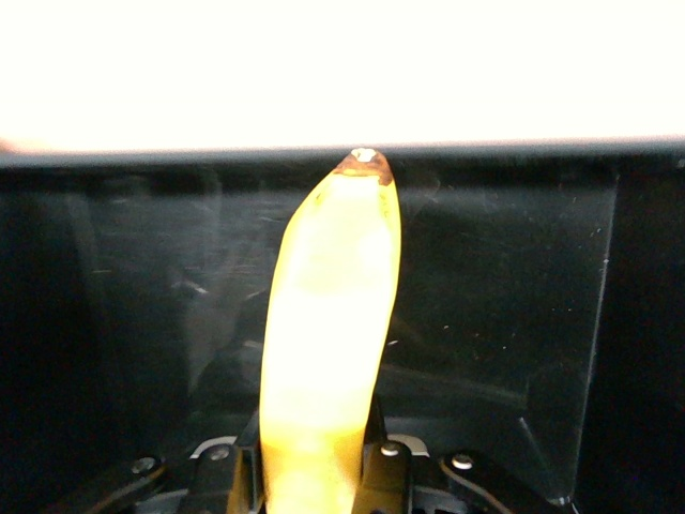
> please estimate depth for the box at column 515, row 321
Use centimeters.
23.9 centimeters
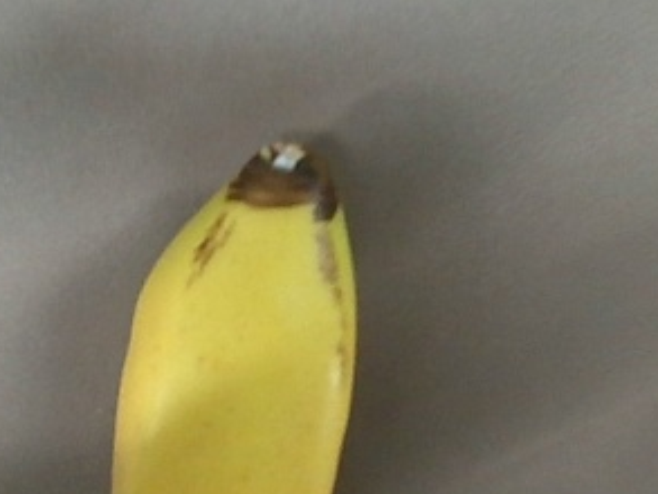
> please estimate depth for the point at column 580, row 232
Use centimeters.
15.6 centimeters
